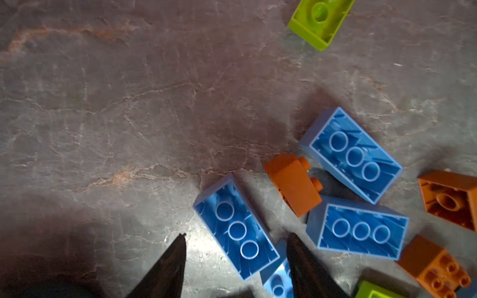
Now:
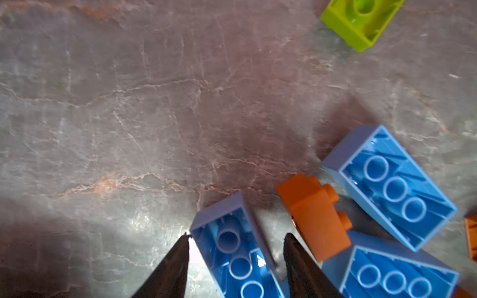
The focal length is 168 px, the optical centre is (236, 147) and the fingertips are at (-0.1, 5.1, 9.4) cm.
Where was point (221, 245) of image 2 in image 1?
[219, 215]
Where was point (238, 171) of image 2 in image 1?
[231, 155]
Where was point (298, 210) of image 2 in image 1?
[280, 180]
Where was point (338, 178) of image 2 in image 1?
[313, 154]
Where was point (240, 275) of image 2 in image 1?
[238, 237]
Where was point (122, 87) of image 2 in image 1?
[130, 93]
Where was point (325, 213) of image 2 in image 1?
[300, 178]
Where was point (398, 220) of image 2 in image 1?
[361, 183]
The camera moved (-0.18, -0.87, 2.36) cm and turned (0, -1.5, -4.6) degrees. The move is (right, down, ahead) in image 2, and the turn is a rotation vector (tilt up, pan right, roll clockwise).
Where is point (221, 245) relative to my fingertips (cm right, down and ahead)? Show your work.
In image 1: (219, 215)
Lens distortion: small
Without the rotation = (219, 215) rotated by (0, 1.5, 4.6) degrees = (218, 213)
Disparity in y = 213 - 245 = -32 px
Pixels from centre = 213 - 147 = 66 px
Depth = (focal length · move down - pixels from centre · move ahead) / disparity = (168 · (-0.87) - 66 · 2.36) / (-32) = (-146.16 - 155.76) / (-32) = -301.92 / (-32) = 9.4 cm
Right of the camera ≈ -0.9 cm
Down from the camera ≈ 5.1 cm
Offset = (right, down, depth) - fingertips = (-0.9, 5.1, 9.4) - (-0.1, 5.1, 9.4) = (-0.8, 0.0, 0.0) cm
Is that point where the fingertips would close? yes
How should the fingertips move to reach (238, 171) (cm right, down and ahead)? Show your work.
In image 1: (231, 155)
Lens distortion: small
Without the rotation = (231, 155) rotated by (0, 1.5, 4.6) degrees = (235, 155)
Disparity in y = 155 - 171 = -16 px
Pixels from centre = 155 - 147 = 8 px
Depth = (focal length · move down - pixels from centre · move ahead) / disparity = (168 · (-0.87) - 8 · 2.36) / (-16) = (-146.16 - 18.88) / (-16) = -165.04 / (-16) = 10.3 cm
Right of the camera ≈ 0.1 cm
Down from the camera ≈ 1.3 cm
Offset = (right, down, depth) - fingertips = (0.1, 1.3, 10.3) - (-0.1, 5.1, 9.4) = (0.2, -3.8, 0.9) cm
Is that point where the fingertips would close? no
